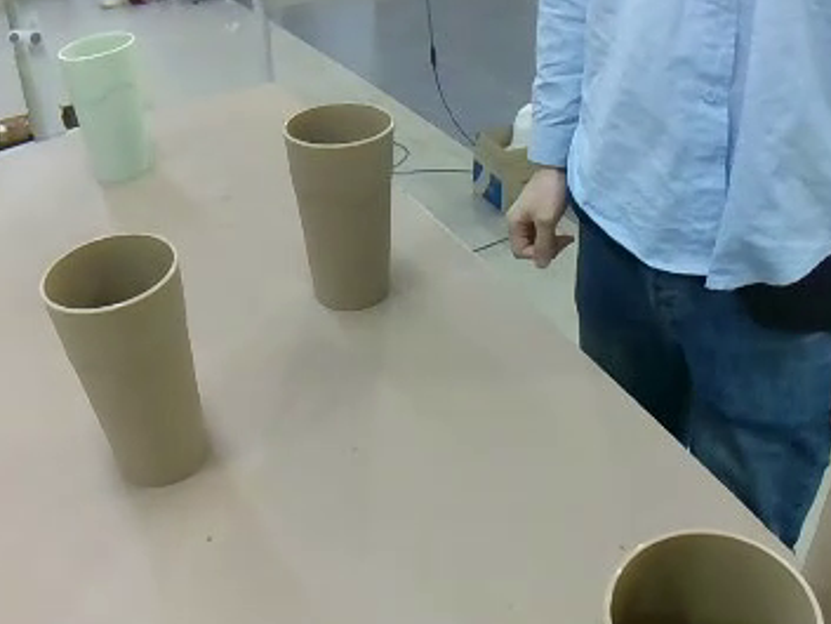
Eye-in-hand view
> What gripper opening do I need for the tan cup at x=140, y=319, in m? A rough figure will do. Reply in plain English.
The real-world width of the tan cup at x=140, y=319 is close to 0.07 m.
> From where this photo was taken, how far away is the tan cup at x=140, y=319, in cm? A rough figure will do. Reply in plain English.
Along the camera's viewing axis, the tan cup at x=140, y=319 is 47 cm out.
